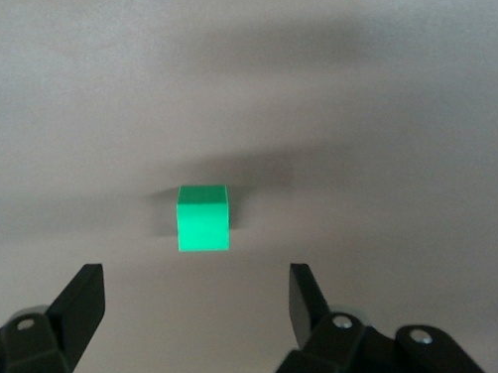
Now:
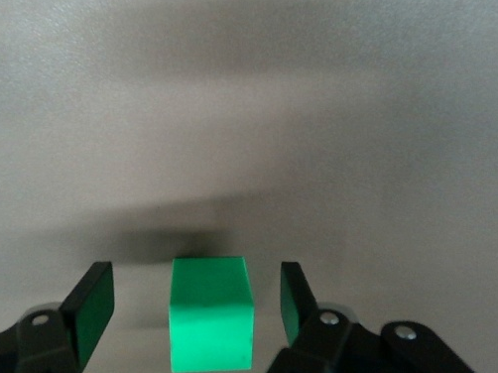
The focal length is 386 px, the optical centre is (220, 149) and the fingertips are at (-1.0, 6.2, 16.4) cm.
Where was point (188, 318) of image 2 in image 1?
[189, 213]
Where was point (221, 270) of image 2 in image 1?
[210, 189]
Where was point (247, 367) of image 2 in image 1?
[226, 248]
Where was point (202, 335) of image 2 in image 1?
[197, 226]
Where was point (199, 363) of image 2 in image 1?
[196, 245]
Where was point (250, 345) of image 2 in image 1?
[227, 233]
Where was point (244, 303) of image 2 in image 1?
[222, 202]
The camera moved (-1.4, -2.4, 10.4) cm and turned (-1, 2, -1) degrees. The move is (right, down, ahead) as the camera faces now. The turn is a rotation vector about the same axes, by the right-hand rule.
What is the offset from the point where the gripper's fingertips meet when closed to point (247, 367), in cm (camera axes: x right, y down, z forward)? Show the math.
Match in image 1: (226, 248)
Lens distortion: small
Corrected for the turn = (226, 248) rotated by (1, -2, 1) degrees = (211, 241)
Disparity in y = 241 - 367 = -126 px
Pixels from centre = 241 - 149 = 92 px
Depth = (focal length * move down - pixels from centre * move ahead) / disparity = (386 * (-2.4) - 92 * 10.4) / (-126) = (-926.4 - 956.8) / (-126) = -1883.2 / (-126) = 14.9 cm
Right of the camera = (x - centre x) * depth / focal length = (247 - 220) * 14.9 / 386 = 1.0 cm
Down from the camera = (y - centre y) * depth / focal length = (367 - 149) * 14.9 / 386 = 8.4 cm
From the fingertips = (right, down, depth) - fingertips = (1.0, 8.4, 14.9) - (-1.0, 6.2, 16.4) = (2.0, 2.2, -1.5) cm
Between the fingers? no
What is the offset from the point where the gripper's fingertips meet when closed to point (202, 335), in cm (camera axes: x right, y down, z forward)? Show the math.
Match in image 1: (197, 226)
Lens distortion: small
Corrected for the turn = (197, 226) rotated by (1, -2, 1) degrees = (182, 219)
Disparity in y = 219 - 335 = -116 px
Pixels from centre = 219 - 149 = 70 px
Depth = (focal length * move down - pixels from centre * move ahead) / disparity = (386 * (-2.4) - 70 * 10.4) / (-116) = (-926.4 - 728) / (-116) = -1654.4 / (-116) = 14.3 cm
Right of the camera = (x - centre x) * depth / focal length = (202 - 220) * 14.3 / 386 = -0.7 cm
Down from the camera = (y - centre y) * depth / focal length = (335 - 149) * 14.3 / 386 = 6.9 cm
From the fingertips = (right, down, depth) - fingertips = (-0.7, 6.9, 14.3) - (-1.0, 6.2, 16.4) = (0.3, 0.7, -2.1) cm
Between the fingers? yes
